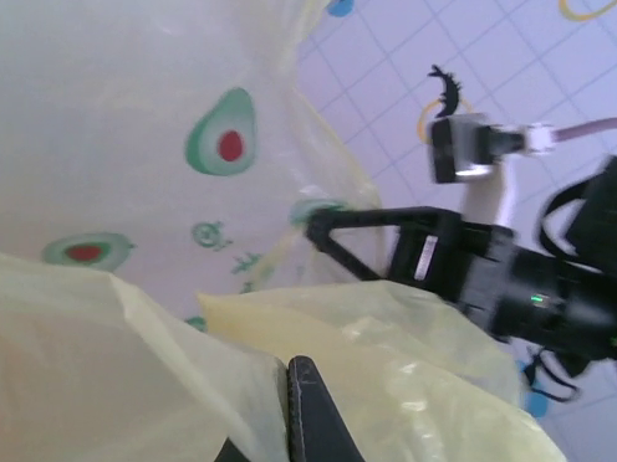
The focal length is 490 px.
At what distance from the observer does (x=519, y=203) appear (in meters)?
0.684

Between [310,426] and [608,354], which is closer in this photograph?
[310,426]

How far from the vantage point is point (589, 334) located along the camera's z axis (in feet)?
0.998

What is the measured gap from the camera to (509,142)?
28.9 centimetres

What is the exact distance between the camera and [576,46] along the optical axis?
64.7 cm

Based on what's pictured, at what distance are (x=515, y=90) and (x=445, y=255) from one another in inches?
19.55

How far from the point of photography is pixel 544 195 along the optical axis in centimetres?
67.1

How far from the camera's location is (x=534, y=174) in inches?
26.57

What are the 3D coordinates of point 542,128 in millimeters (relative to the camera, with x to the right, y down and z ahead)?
(136, -60, 288)

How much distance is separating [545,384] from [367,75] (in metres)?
0.512

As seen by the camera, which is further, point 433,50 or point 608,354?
point 433,50

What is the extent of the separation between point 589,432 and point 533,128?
0.533m

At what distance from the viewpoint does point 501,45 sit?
685 millimetres

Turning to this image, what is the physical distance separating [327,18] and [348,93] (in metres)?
0.132

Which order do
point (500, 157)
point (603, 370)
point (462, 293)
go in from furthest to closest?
point (603, 370)
point (500, 157)
point (462, 293)

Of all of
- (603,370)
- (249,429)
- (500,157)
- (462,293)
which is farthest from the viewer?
(603,370)

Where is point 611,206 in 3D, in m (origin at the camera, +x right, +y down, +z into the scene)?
(0.173, -0.014, 0.287)

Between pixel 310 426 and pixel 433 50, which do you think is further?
pixel 433 50

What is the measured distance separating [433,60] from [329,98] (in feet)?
0.564

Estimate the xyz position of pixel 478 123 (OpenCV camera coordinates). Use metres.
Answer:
(0.102, -0.065, 0.296)

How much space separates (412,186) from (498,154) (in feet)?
1.514

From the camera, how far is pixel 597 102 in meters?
0.641

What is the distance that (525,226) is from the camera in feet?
2.242
